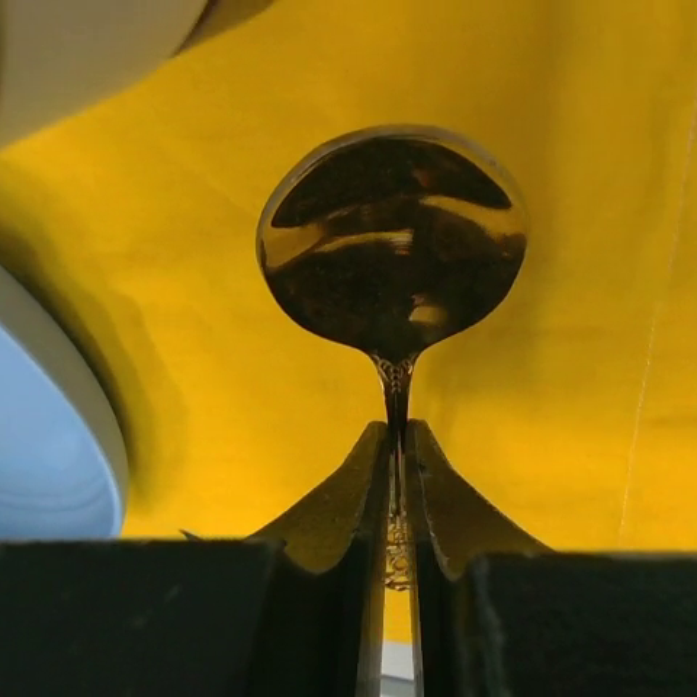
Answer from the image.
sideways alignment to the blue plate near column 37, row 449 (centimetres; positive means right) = -14.8
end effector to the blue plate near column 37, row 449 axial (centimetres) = 3.7
